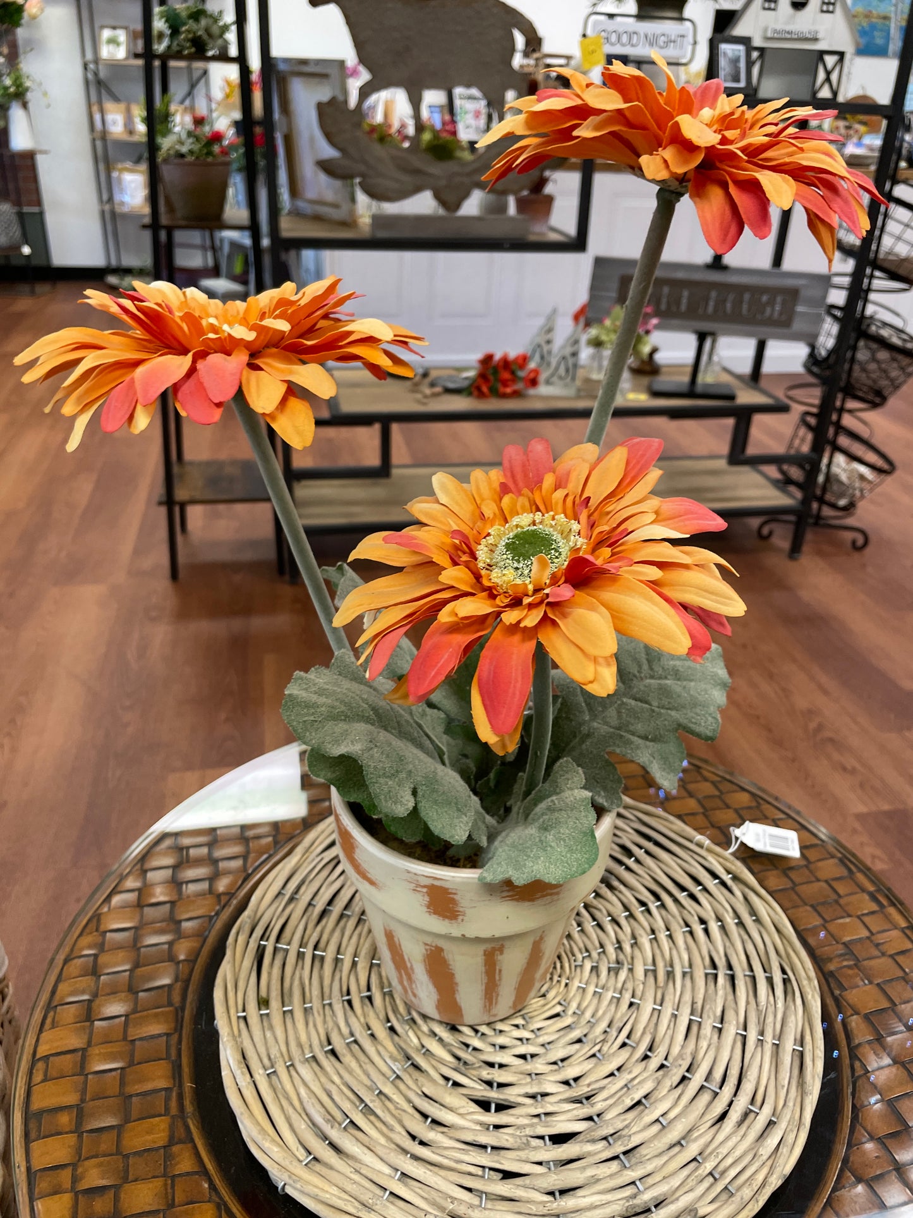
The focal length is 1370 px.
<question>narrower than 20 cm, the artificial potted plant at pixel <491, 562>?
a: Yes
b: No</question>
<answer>b</answer>
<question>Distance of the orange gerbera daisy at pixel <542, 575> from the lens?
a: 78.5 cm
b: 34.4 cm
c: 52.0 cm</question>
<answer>c</answer>
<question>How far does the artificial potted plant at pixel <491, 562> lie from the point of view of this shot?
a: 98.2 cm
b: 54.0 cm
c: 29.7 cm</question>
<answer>b</answer>
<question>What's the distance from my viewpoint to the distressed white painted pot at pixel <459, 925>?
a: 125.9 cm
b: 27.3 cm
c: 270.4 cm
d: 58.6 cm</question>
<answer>d</answer>
